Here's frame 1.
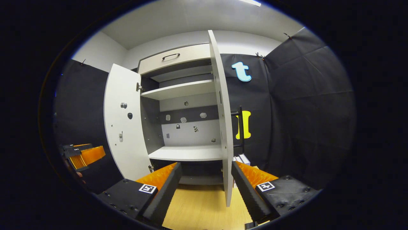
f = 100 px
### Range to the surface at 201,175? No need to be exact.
23 in

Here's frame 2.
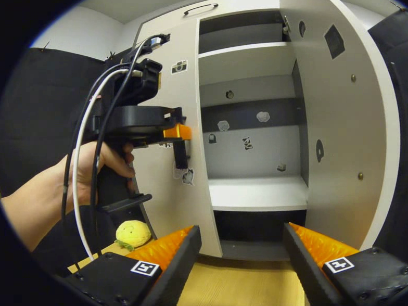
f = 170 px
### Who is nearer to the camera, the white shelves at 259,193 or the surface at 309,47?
The surface at 309,47

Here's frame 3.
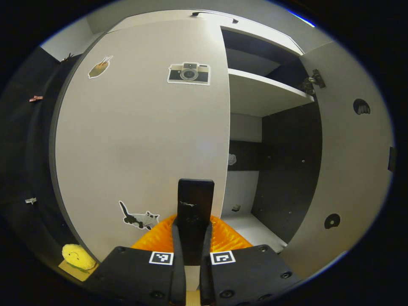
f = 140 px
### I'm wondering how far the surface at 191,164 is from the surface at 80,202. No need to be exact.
7 in

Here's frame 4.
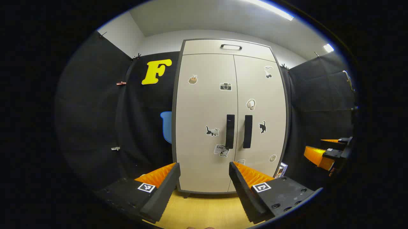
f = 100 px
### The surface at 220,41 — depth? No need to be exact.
17 in

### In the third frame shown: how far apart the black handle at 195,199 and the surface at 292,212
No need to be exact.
14 in

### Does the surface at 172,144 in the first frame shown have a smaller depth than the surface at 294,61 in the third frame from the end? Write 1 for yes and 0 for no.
0

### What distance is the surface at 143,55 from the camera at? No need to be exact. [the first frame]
41 in

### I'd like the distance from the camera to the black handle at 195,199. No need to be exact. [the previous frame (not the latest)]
4 in

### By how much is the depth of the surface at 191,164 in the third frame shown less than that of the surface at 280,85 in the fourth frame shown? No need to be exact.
8 in

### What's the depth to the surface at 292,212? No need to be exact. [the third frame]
11 in

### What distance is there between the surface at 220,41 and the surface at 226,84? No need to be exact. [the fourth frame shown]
13 in

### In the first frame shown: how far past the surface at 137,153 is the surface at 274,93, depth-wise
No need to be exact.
14 in

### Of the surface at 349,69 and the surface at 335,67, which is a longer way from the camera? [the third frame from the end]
The surface at 335,67

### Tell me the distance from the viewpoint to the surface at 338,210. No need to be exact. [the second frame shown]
6 in

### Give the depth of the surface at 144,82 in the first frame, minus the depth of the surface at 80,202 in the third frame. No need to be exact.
19 in

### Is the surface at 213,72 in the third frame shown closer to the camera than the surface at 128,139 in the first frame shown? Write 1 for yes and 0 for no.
1

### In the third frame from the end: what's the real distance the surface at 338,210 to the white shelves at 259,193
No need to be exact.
12 in

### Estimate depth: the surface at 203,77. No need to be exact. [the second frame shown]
23 in

